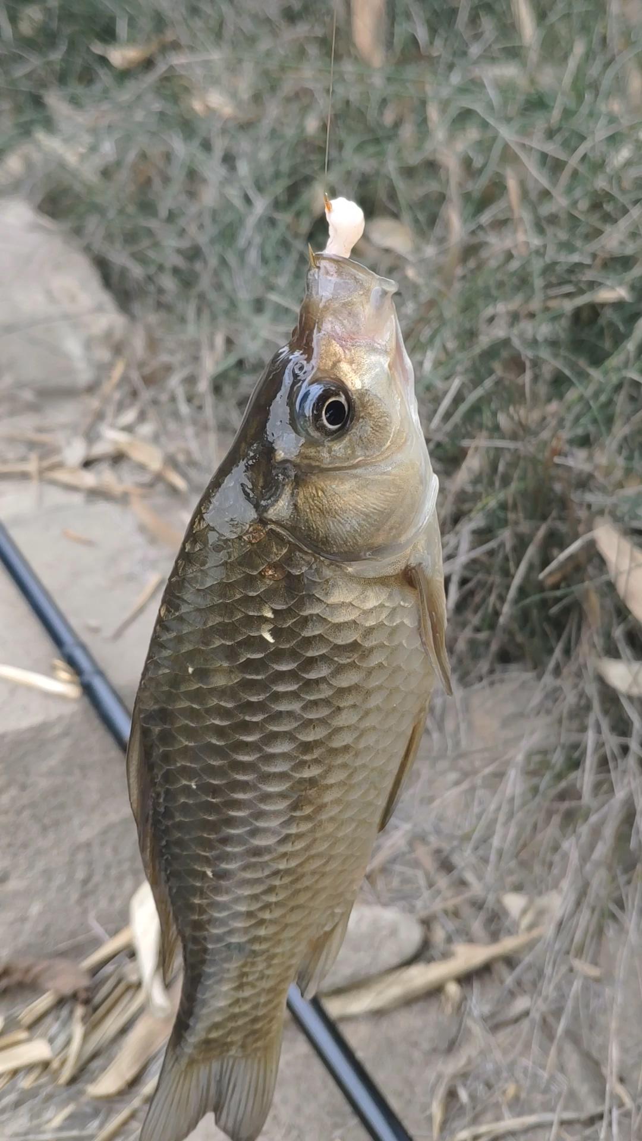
How far do you reckon the surface at (378, 407) is from the small stone located at (374, 945) in millimetres? Leave out the unit.
205

dist the surface at (453, 870) to the surface at (538, 730) in millimetres? Leave out the unit.
54

If I'm looking through this camera, how far away is the small stone located at (374, 945) in millimetres? Leave out the unit.
373

Determine whether the surface at (378, 407) is positioned at a distance of less than 100 millimeters from the camera.
no

Estimate depth: the surface at (538, 730). (in millimetres) Leave out the unit.
416

Along the viewing direction, how far away is the surface at (396, 602) in millimetres? Leave out the unit.
234

How far away from the viewer does the surface at (453, 870) sit in millimetres? Leave out the unit.
406

